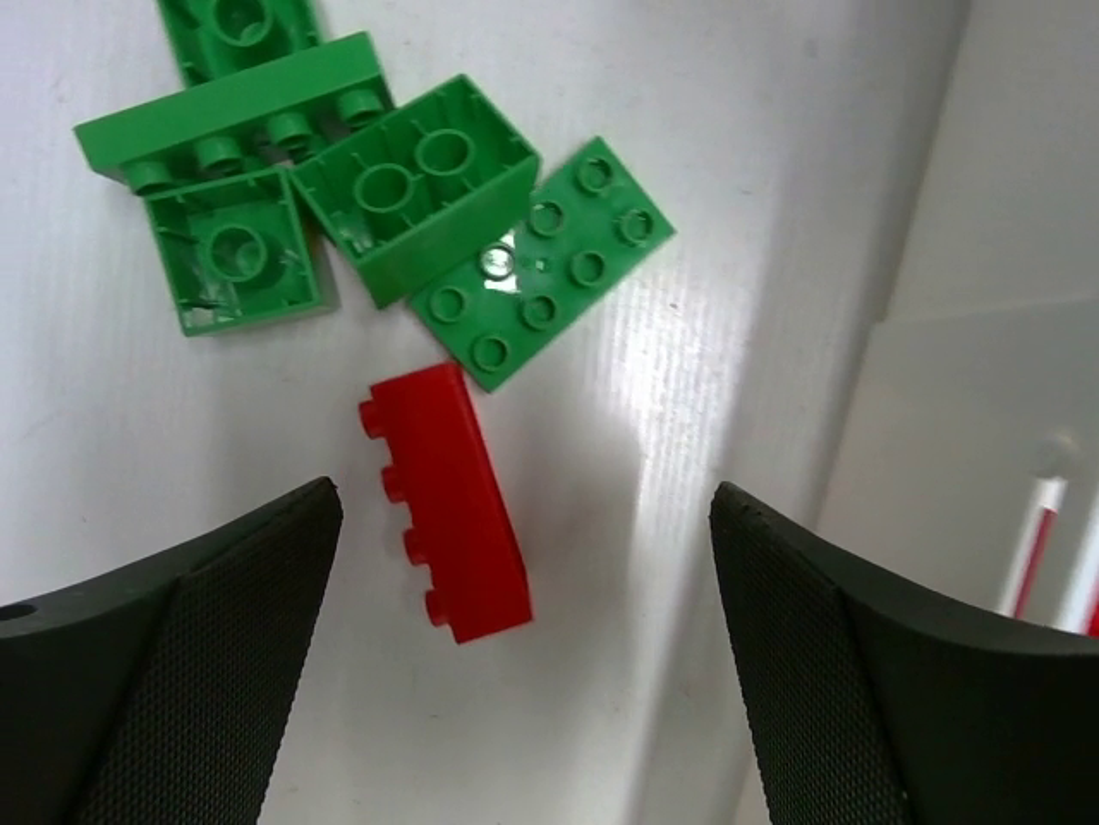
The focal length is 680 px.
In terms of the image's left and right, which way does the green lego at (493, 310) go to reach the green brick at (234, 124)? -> left
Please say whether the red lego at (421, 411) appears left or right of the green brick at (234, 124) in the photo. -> right
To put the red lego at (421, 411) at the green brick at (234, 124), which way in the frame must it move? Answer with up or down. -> up
